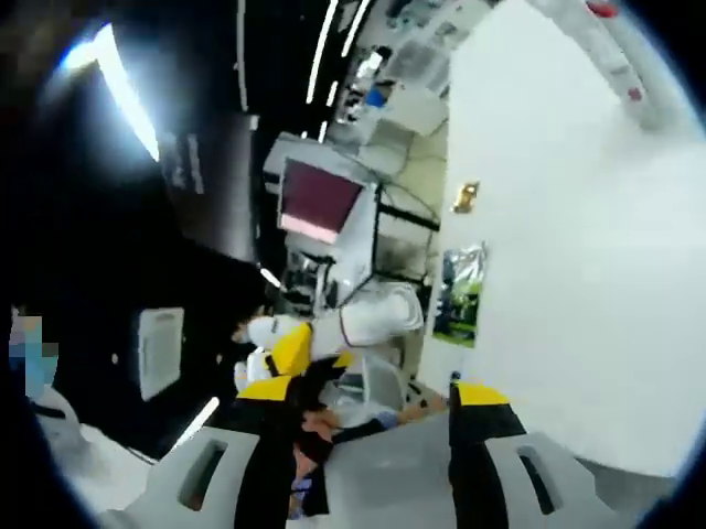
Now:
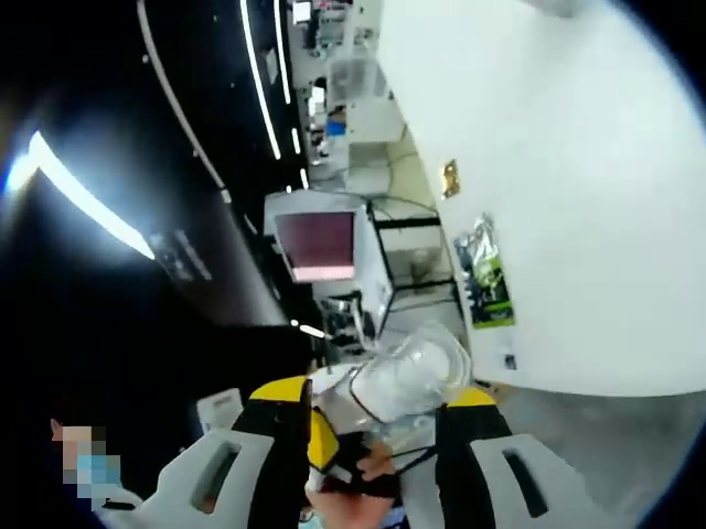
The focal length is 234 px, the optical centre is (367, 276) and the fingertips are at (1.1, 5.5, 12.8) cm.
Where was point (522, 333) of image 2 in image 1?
[477, 357]
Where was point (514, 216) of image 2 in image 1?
[511, 257]
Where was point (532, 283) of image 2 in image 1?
[503, 319]
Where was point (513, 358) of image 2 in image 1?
[459, 376]
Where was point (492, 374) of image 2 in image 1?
[434, 383]
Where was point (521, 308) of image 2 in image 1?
[483, 336]
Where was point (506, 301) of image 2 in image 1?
[472, 325]
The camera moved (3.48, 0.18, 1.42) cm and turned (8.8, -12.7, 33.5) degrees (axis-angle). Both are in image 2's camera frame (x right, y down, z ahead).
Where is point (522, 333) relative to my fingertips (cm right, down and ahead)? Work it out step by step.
Same point in image 1: (477, 357)
Lens distortion: too large to triangulate
Depth by eye ≈ 23.3 cm
Right of the camera ≈ 18.7 cm
Down from the camera ≈ 6.9 cm
From the fingertips = (right, down, depth) - fingertips = (18.7, 6.9, 23.3) - (1.1, 5.5, 12.8) = (17.6, 1.4, 10.5) cm
Is that point where the fingertips would close? no
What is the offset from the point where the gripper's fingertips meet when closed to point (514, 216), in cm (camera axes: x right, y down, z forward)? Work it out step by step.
Same point in image 1: (511, 257)
Lens distortion: too large to triangulate
Depth by eye ≈ 22.9 cm
Right of the camera ≈ 17.2 cm
Down from the camera ≈ -7.0 cm
From the fingertips = (right, down, depth) - fingertips = (17.2, -7.0, 22.9) - (1.1, 5.5, 12.8) = (16.1, -12.5, 10.1) cm
Is that point where the fingertips would close? no
